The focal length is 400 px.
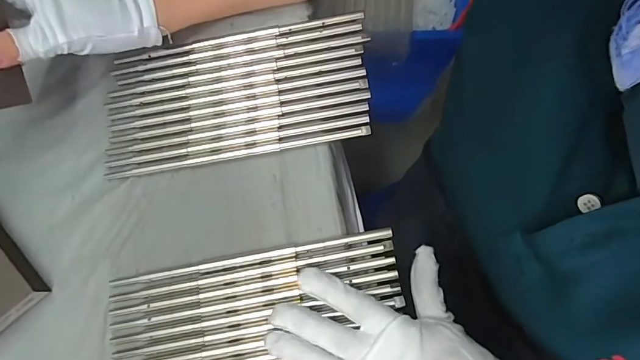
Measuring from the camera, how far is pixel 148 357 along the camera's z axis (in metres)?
0.293

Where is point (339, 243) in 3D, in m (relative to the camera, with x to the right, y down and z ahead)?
(0.015, 0.047, 0.301)

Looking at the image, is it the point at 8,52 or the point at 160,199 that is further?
the point at 160,199

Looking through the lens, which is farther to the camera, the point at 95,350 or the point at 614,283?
the point at 95,350

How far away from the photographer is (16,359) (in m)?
0.299

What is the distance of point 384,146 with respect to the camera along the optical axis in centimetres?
106.5

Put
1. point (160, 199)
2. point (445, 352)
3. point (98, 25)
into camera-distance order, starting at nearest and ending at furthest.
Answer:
1. point (445, 352)
2. point (98, 25)
3. point (160, 199)

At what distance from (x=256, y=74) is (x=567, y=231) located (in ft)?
0.806

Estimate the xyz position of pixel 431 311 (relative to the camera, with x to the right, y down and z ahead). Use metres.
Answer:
(0.078, 0.092, 0.284)

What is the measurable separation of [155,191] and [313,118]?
0.453 feet

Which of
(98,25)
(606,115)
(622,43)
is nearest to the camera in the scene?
(622,43)

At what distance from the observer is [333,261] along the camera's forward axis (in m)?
0.299

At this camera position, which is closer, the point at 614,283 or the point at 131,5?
the point at 614,283

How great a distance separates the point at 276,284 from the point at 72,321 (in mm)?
156

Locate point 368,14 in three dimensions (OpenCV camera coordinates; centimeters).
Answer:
(8.6, -29.3, 71.9)

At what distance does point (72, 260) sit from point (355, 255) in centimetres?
21.7

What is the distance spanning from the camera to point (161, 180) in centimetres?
32.3

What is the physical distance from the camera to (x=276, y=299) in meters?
0.295

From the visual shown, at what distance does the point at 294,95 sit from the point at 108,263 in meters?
0.194

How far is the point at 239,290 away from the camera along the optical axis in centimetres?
29.8

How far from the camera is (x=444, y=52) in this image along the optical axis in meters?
0.771

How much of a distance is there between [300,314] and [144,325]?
118 millimetres

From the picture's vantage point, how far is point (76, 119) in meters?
0.340
